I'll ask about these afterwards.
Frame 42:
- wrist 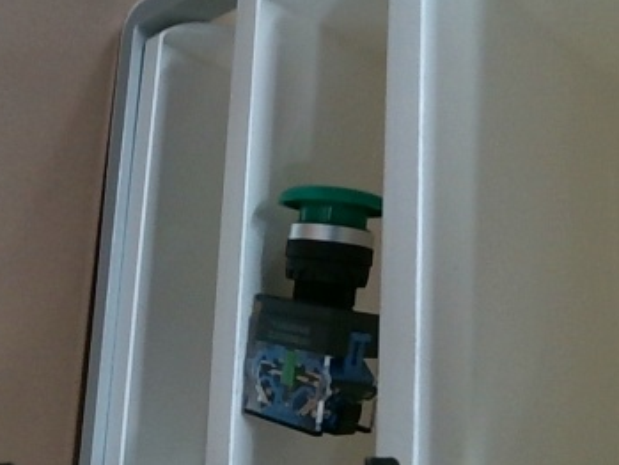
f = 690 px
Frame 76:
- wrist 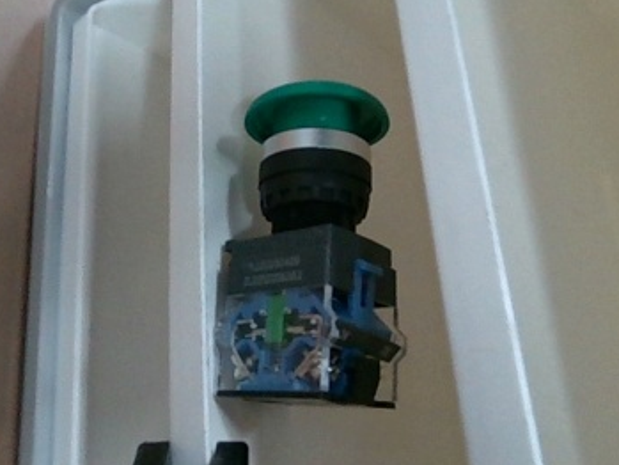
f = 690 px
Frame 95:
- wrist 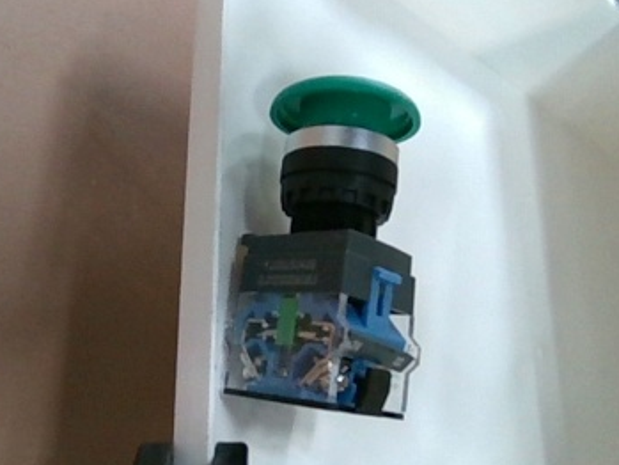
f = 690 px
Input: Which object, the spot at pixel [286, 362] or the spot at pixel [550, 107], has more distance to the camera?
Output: the spot at pixel [550, 107]
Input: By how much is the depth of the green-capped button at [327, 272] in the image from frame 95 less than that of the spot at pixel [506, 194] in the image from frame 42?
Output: 5.4 centimetres
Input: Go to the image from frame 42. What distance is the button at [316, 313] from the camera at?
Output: around 20.6 centimetres
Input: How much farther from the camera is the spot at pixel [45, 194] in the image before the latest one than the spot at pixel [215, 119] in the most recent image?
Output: 5.3 centimetres
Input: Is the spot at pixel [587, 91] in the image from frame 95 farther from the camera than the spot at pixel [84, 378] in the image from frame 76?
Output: yes
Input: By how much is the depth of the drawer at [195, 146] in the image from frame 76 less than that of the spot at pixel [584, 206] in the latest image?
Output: 14.1 centimetres
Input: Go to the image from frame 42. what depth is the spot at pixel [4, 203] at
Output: around 25.9 centimetres
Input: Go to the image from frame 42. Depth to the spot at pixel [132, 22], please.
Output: around 28.8 centimetres
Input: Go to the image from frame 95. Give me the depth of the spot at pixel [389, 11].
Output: around 25.0 centimetres
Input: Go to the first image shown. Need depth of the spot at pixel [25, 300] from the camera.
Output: around 26.3 centimetres
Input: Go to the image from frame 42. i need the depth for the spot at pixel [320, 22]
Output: around 24.2 centimetres
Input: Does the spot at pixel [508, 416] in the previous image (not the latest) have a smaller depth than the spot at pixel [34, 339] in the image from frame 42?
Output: yes
